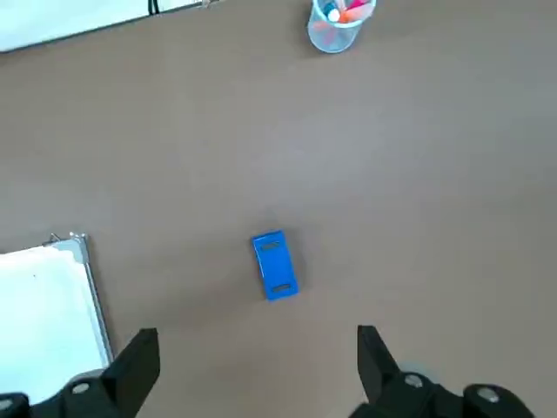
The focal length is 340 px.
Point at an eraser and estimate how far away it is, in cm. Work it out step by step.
Location: (276, 264)
Edge pixels: (267, 232), (284, 298)
Apparent size = √((284 - 267)² + (298 - 232)²) = 68 px
Real size ≈ 11.3 cm
Depth = focal length × real size / apparent size = 340 × 11.3 / 68 = 56.5 cm
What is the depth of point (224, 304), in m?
0.589
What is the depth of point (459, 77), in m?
0.564
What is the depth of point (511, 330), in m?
0.588
